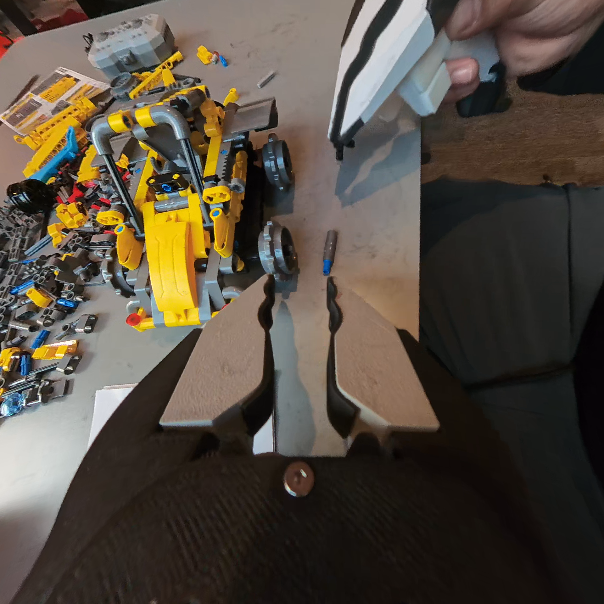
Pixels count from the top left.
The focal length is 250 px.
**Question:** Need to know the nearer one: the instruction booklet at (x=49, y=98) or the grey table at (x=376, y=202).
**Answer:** grey table

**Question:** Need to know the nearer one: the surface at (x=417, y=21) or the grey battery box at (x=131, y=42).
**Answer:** surface at (x=417, y=21)

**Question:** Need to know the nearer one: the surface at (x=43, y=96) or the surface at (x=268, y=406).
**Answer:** surface at (x=268, y=406)

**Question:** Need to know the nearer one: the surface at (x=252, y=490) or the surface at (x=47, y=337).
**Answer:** surface at (x=252, y=490)

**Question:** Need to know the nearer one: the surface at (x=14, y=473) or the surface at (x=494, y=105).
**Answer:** surface at (x=14, y=473)

